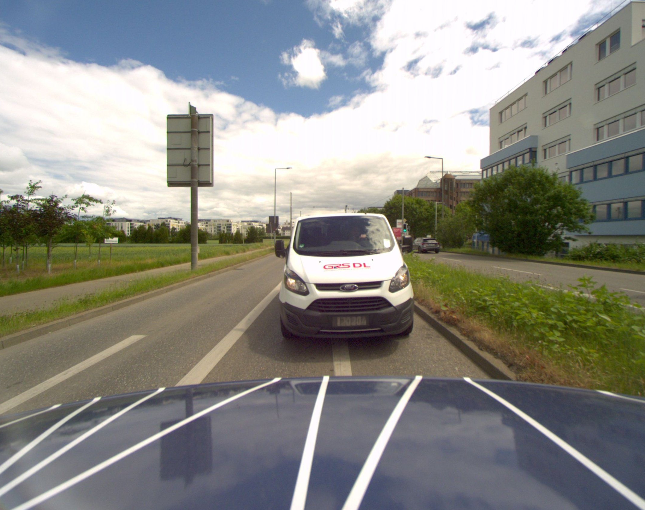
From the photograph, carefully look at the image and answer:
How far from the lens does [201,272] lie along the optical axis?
11.9 metres

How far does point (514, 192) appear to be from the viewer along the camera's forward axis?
16.2 meters

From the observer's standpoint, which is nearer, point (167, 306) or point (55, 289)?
point (167, 306)

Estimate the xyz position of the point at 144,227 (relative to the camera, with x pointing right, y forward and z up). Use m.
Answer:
(-46.24, 71.43, 7.13)

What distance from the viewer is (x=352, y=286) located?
3413mm

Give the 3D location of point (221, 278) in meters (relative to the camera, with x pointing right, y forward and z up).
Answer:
(-4.21, 11.56, -0.97)

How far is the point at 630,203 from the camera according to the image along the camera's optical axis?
21.5m

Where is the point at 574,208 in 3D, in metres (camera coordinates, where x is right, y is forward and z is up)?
(13.99, 14.88, 2.60)

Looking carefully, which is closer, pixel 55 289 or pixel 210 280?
pixel 210 280

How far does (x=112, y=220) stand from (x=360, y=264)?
875 inches

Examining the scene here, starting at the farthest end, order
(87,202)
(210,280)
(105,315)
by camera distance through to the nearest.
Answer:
(87,202), (210,280), (105,315)

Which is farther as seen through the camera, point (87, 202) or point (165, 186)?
point (87, 202)

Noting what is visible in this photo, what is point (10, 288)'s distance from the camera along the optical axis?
11.4m

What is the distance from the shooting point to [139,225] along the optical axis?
71.3 m

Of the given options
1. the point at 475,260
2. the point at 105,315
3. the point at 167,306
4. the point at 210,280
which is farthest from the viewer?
the point at 475,260

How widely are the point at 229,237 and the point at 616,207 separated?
77.6m

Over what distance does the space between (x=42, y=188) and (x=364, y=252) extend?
2656 cm

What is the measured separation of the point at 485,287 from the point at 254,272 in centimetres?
1001

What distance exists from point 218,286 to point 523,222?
17037mm

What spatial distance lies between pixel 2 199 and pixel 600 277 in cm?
3481

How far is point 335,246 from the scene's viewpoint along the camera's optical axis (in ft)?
17.8

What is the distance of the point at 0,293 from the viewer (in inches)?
422

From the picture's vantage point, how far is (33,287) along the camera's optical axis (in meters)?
12.0
